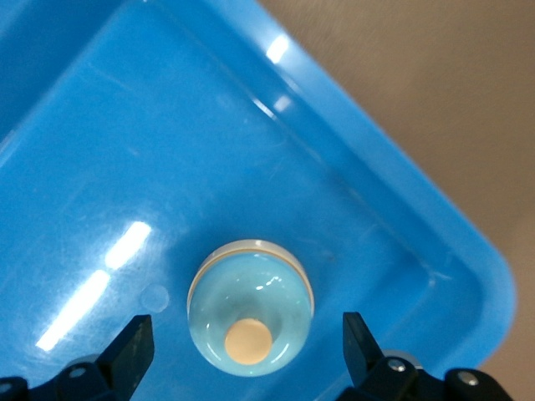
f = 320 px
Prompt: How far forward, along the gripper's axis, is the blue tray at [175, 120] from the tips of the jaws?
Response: 0.009 m.

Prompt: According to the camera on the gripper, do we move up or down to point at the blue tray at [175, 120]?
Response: Up.

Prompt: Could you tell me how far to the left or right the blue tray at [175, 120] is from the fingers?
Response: 0.036 m to the left.

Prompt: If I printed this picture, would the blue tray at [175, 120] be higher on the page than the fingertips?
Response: Yes.

